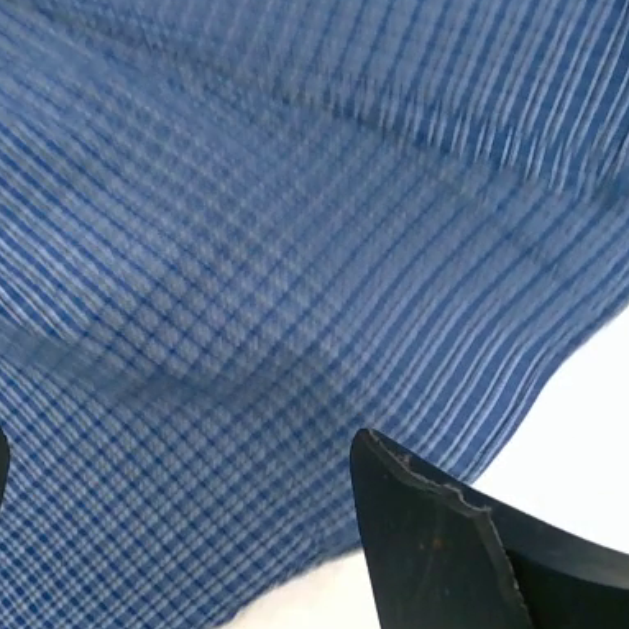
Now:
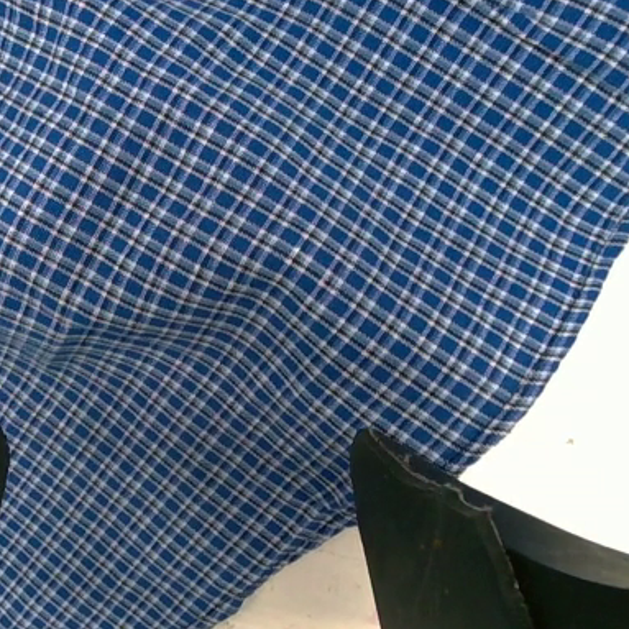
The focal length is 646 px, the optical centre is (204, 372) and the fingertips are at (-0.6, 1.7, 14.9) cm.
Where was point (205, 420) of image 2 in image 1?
[233, 462]
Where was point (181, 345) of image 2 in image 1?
[226, 402]
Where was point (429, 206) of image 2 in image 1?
[422, 326]
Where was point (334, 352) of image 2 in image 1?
[342, 422]
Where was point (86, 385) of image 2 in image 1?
[142, 421]
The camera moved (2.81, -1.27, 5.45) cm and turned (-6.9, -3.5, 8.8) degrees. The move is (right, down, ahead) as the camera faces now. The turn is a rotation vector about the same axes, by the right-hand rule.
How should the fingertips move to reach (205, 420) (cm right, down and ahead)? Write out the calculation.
Same point in image 1: (233, 462)
Lens distortion: small
Without the rotation = (233, 462) rotated by (6.9, 3.5, -8.8) degrees = (280, 376)
Shift in x = 280 - 205 = 75 px
Pixels from centre = 280 - 204 = 76 px
Depth = (focal length · move right - pixels from centre · move ahead) / shift = (646 · 2.81 - 76 · 5.45) / 75 = (1815.26 - 414.2) / 75 = 1401.06 / 75 = 18.7 cm
Right of the camera = (x - centre x) · depth / focal length = (205 - 204) · 18.7 / 646 = 0.0 cm
Down from the camera = (y - centre y) · depth / focal length = (420 - 372) · 18.7 / 646 = 1.4 cm
From the fingertips = (right, down, depth) - fingertips = (0.0, 1.4, 18.7) - (-0.6, 1.7, 14.9) = (0.6, -0.3, 3.8) cm
Between the fingers? no
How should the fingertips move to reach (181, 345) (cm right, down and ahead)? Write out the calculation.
Same point in image 1: (226, 402)
Lens distortion: small
Without the rotation = (226, 402) rotated by (6.9, 3.5, -8.8) degrees = (264, 318)
Shift in x = 264 - 181 = 83 px
Pixels from centre = 264 - 204 = 60 px
Depth = (focal length · move right - pixels from centre · move ahead) / shift = (646 · 2.81 - 60 · 5.45) / 83 = (1815.26 - 327) / 83 = 1488.26 / 83 = 17.9 cm
Right of the camera = (x - centre x) · depth / focal length = (181 - 204) · 17.9 / 646 = -0.6 cm
Down from the camera = (y - centre y) · depth / focal length = (345 - 372) · 17.9 / 646 = -0.7 cm
From the fingertips = (right, down, depth) - fingertips = (-0.6, -0.7, 17.9) - (-0.6, 1.7, 14.9) = (0.0, -2.4, 3.0) cm
Between the fingers? no
